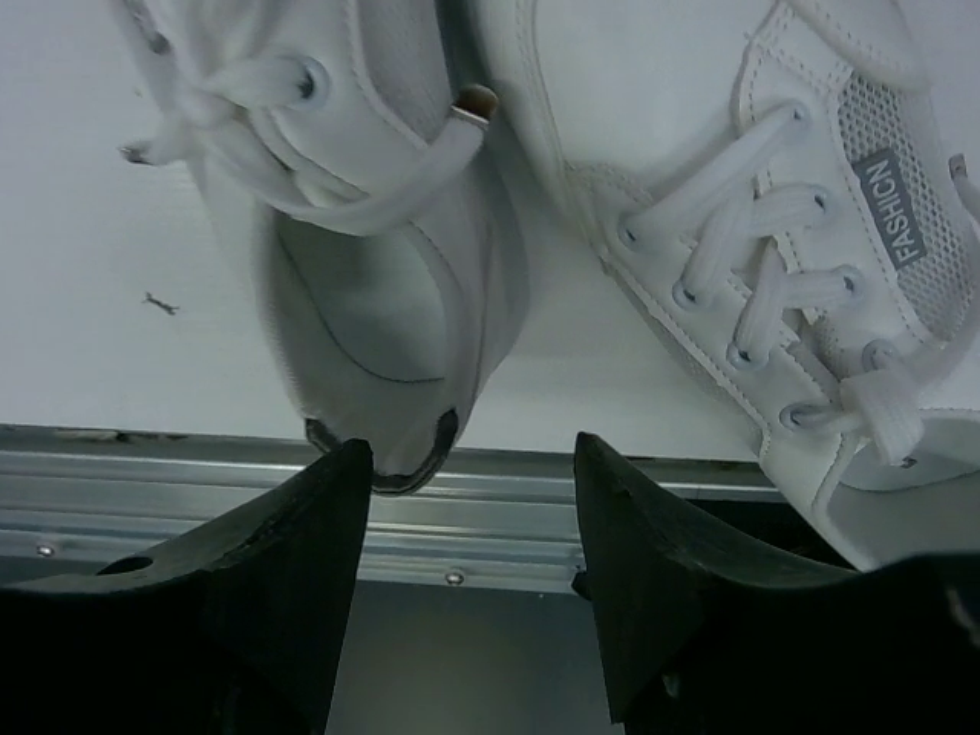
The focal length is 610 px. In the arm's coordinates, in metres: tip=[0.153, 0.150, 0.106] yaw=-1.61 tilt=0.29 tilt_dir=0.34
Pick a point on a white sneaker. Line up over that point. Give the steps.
White sneaker: pixel (328, 144)
Going straight down, the gripper lands at: (478, 419)
Error right in the picture ~ -0.024 m
Error up in the picture ~ 0.073 m
Picture right, in the arm's axes = (cos(yaw), sin(yaw)) = (cos(-1.61), sin(-1.61)) = (-0.039, -0.999)
Picture up, in the arm's axes = (-sin(yaw), cos(yaw)) = (0.999, -0.039)
Move = error right * picture right + error up * picture up = -0.024 * (-0.039, -0.999) + 0.073 * (0.999, -0.039) = (0.074, 0.021) m
Goal = tip + move = (0.153, 0.150) + (0.074, 0.021) = (0.227, 0.171) m
Distance to move = sqrt(0.074**2 + 0.021**2) = 0.077 m
Lined up to begin with (within 0.02 m)? 0.077 >= 0.02, so no
